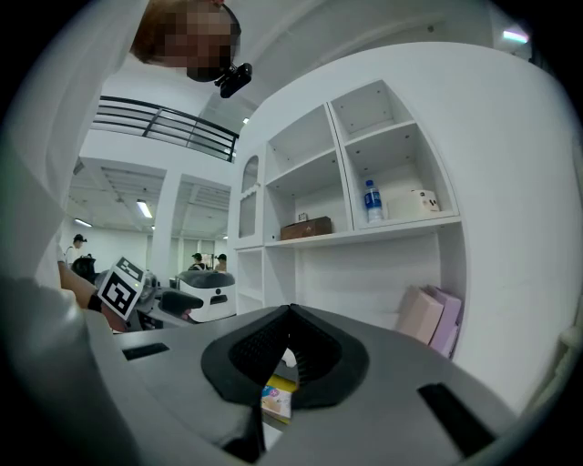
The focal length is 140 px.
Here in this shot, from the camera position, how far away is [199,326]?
0.063 meters

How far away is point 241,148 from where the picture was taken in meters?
2.077

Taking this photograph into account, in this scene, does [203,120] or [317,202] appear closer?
[317,202]

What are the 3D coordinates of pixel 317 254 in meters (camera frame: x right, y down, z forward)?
(0.152, 0.115, 0.772)

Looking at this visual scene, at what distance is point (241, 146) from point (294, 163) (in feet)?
5.906

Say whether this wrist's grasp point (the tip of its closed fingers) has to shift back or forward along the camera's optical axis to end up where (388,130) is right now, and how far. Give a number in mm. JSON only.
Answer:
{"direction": "forward", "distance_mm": 219}

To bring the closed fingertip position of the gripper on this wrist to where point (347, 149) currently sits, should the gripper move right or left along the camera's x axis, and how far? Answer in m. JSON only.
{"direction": "right", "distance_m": 0.216}

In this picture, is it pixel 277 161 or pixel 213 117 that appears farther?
pixel 213 117

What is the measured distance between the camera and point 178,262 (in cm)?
365.9

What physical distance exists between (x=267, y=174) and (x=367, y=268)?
70.9 cm

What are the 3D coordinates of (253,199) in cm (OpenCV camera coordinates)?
(-20.9, -19.4, 74.3)

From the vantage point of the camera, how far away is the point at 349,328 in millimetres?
69

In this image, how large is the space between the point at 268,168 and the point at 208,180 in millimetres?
1733

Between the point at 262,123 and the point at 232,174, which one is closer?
the point at 262,123

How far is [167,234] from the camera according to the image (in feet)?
4.657

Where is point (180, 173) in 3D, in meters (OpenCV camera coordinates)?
(-1.620, -0.899, 1.601)

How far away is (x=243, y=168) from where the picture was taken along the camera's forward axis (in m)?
0.894

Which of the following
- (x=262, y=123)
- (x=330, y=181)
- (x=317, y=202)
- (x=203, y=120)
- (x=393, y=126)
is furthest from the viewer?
(x=203, y=120)

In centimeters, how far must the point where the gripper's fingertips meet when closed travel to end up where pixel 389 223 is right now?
35.3

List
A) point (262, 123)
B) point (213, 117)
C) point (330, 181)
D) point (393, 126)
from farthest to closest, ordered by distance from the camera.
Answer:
point (213, 117) > point (262, 123) > point (330, 181) > point (393, 126)

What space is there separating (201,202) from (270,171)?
295.9 centimetres

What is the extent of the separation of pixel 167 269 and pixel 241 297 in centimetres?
137.5

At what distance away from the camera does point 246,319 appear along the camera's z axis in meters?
0.083

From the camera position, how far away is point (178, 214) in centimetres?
299.7

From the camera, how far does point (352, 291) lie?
612 mm

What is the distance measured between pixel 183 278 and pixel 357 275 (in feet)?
4.633

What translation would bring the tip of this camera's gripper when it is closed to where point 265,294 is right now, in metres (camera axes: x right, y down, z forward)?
(-0.111, 0.227, 0.494)
